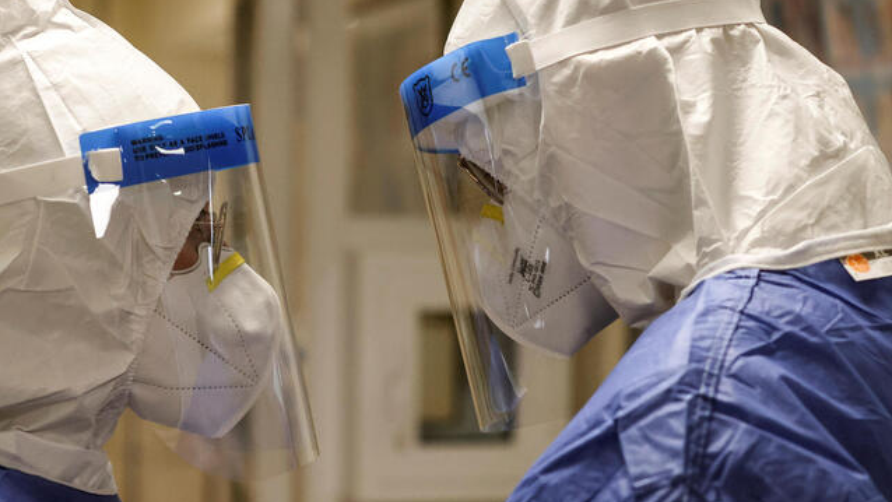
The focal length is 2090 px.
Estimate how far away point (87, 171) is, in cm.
124.9
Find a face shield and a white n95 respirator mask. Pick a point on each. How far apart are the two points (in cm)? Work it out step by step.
Face shield: at (499, 196), depth ≈ 130.5 cm
White n95 respirator mask: at (207, 347), depth ≈ 134.4 cm
Difference across the image ≈ 20.9 cm
Depth difference = 134.4 − 130.5 = 3.9 cm
Straight-line distance = √(difference across the image² + depth difference²) = √(20.9² + 3.9²) = 21.3 cm
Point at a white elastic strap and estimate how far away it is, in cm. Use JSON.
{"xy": [629, 28], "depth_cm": 121.5}
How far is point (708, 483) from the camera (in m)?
1.096
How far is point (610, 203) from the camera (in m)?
1.231
